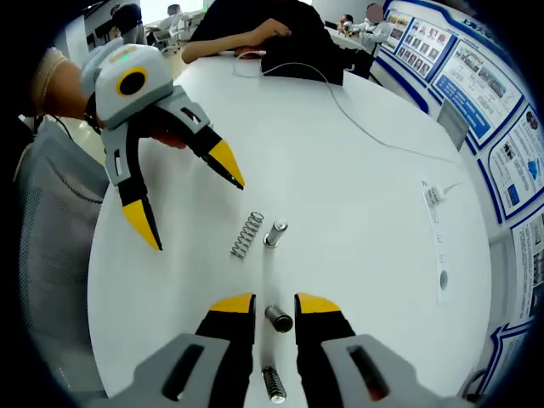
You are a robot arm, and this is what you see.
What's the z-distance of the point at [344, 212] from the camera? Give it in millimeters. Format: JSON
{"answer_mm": 228}
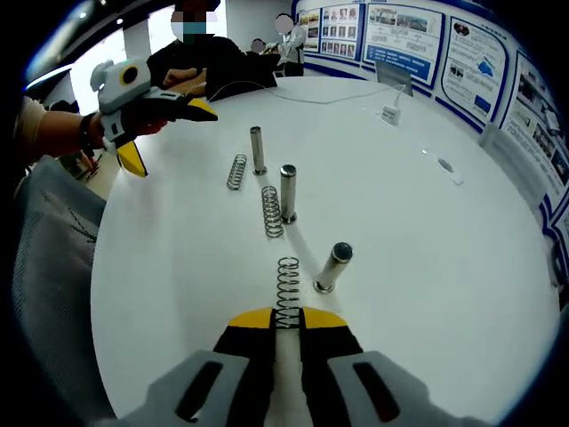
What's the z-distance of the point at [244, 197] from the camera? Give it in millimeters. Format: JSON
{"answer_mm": 196}
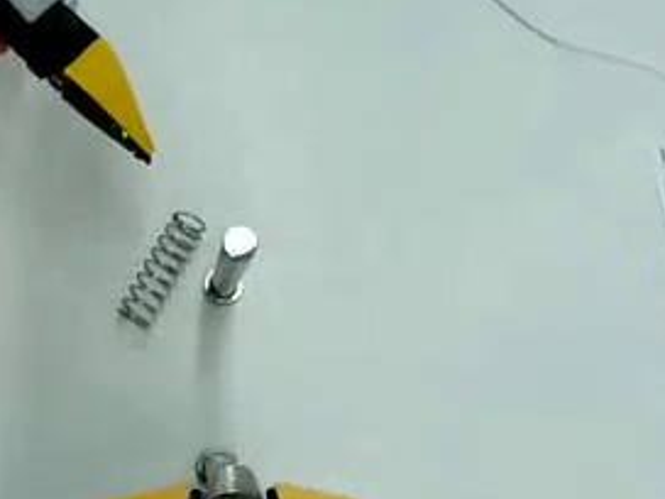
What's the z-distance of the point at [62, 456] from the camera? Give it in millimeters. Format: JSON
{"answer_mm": 175}
